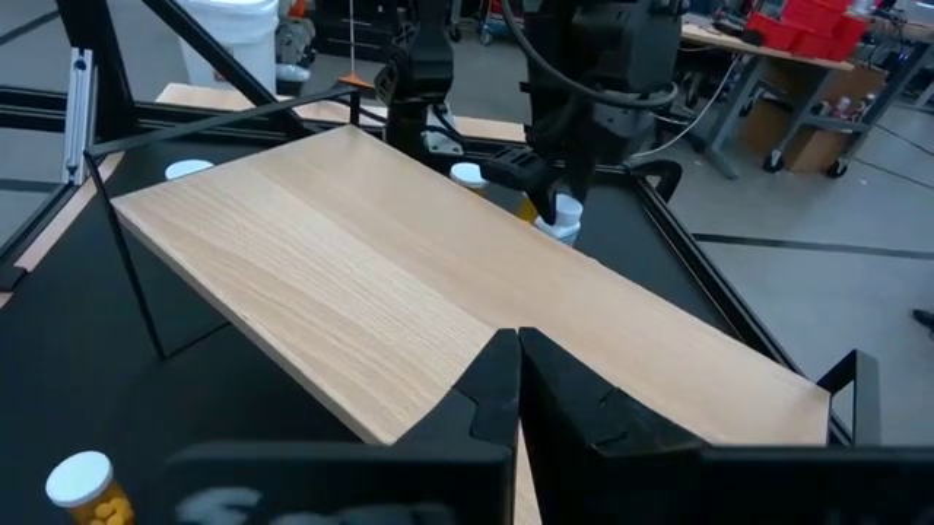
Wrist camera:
For a vector drawn from the white cap near (79,479) to the white bottle near (565,225) in image coordinates, does its horizontal component point left or right?
right
If the white bottle near (565,225) is going to bump into the white cap near (79,479) by moving sideways, it has to move which way in the picture, right or left?
left
To touch the white cap near (79,479), would the camera have to travel farther than the white bottle near (565,225) is from it?
no
